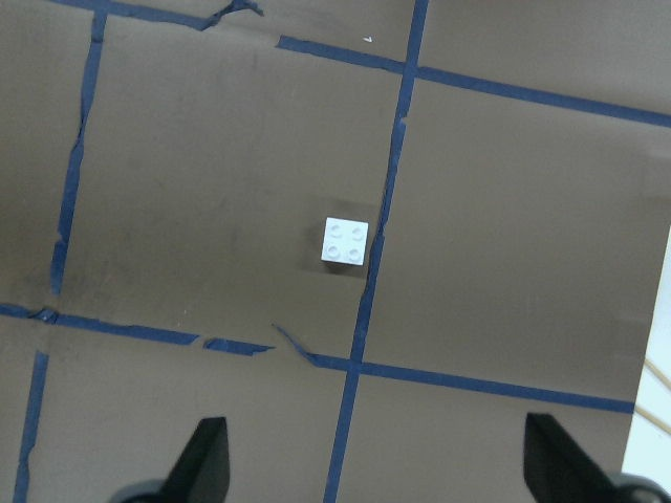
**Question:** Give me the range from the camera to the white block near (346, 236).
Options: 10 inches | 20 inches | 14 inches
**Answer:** 14 inches

